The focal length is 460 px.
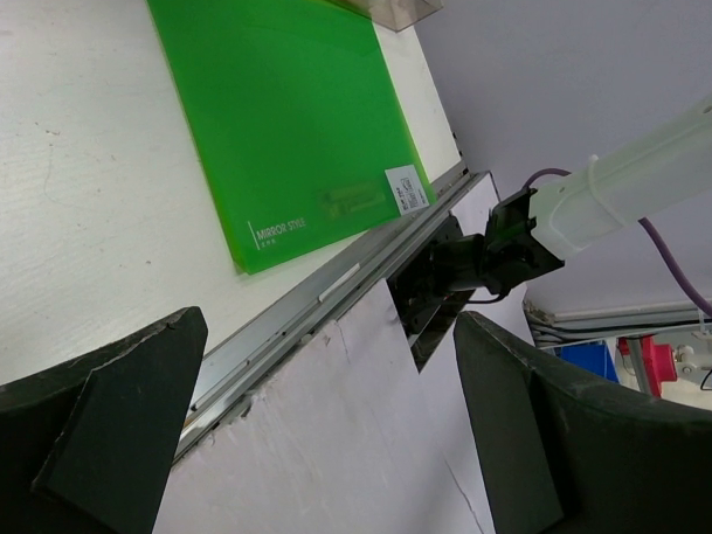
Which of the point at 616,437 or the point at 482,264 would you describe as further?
the point at 482,264

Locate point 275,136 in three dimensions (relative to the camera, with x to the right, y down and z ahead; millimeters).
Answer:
(-67, -109, 380)

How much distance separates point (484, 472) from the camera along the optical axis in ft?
0.392

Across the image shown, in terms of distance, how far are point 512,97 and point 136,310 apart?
0.640 metres

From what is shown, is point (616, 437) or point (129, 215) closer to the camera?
point (616, 437)

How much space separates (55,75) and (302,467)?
30.3cm

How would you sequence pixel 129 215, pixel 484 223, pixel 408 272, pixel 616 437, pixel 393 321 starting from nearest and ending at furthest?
pixel 616 437, pixel 129 215, pixel 393 321, pixel 408 272, pixel 484 223

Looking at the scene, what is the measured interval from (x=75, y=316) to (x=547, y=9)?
0.687 metres

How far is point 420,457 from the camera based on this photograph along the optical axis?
480 millimetres

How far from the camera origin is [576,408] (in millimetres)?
73

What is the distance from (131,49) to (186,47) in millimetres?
44

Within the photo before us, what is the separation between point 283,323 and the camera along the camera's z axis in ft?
1.192

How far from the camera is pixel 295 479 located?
33.5 centimetres

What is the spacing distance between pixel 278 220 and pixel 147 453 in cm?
26.4

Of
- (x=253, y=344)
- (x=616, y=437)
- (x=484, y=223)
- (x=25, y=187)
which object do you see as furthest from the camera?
(x=484, y=223)

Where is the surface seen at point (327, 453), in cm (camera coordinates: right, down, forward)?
(-2.3, 15.0, 36.7)

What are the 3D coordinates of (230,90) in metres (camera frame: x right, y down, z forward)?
(-0.097, -0.136, 0.351)

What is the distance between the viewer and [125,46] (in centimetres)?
28.8

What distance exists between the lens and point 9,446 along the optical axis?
6.5cm

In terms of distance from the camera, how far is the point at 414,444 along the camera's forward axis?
18.65 inches

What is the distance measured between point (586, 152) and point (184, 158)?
0.608m

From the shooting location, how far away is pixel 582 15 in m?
0.618

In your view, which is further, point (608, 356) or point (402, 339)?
point (608, 356)
